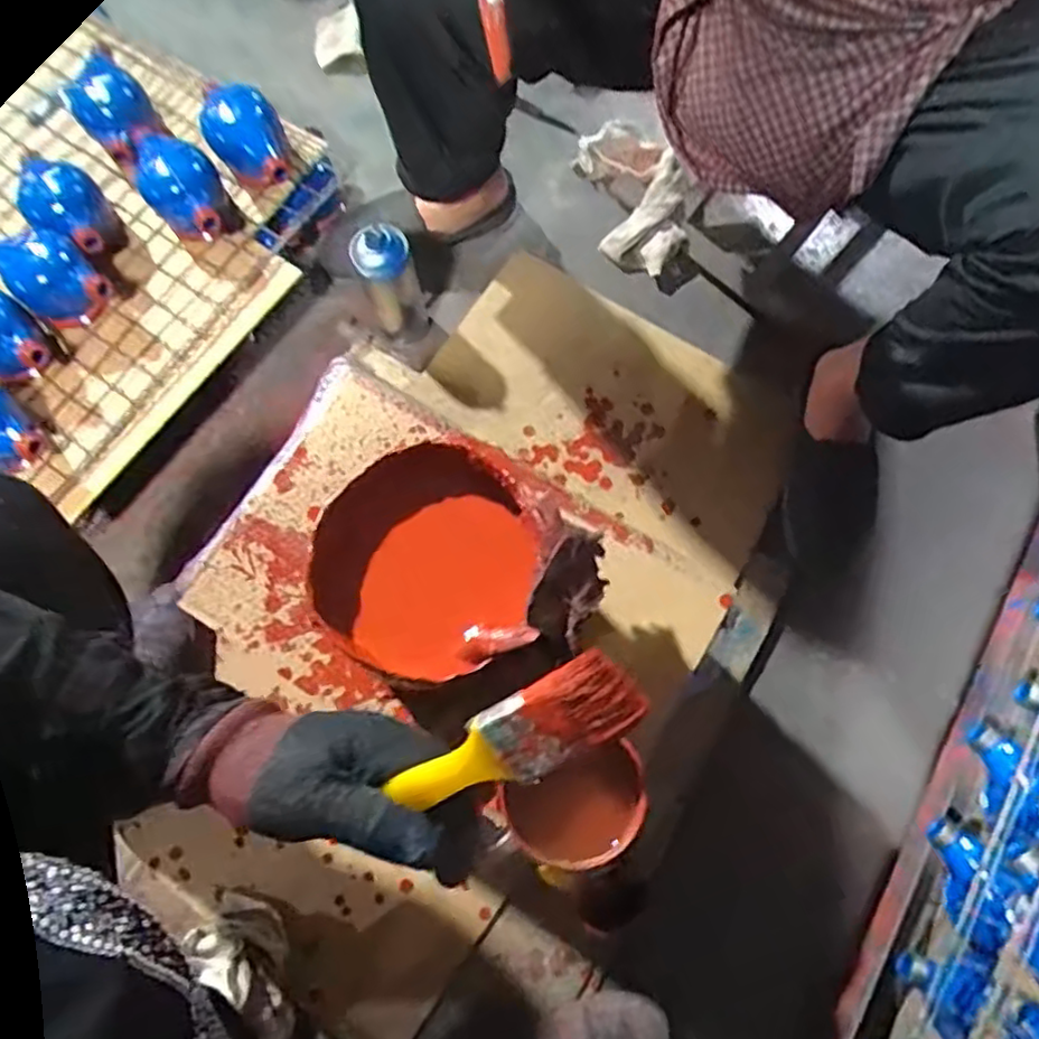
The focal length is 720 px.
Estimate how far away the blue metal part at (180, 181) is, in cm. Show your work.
Endpoints: (139, 143), (223, 232)
Actual size ~ 13.8 cm
Apparent size = sqrt((223 - 139)**2 + (232 - 143)**2) = 122 px
Distance = focal length * actual size / apparent size = 720 * 13.8 / 122 = 81.4 cm
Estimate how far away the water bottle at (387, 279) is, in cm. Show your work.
Endpoints: (358, 229), (406, 328)
Actual size ~ 13.1 cm
Apparent size = sqrt((406 - 358)**2 + (328 - 229)**2) = 110 px
Distance = focal length * actual size / apparent size = 720 * 13.1 / 110 = 85.7 cm
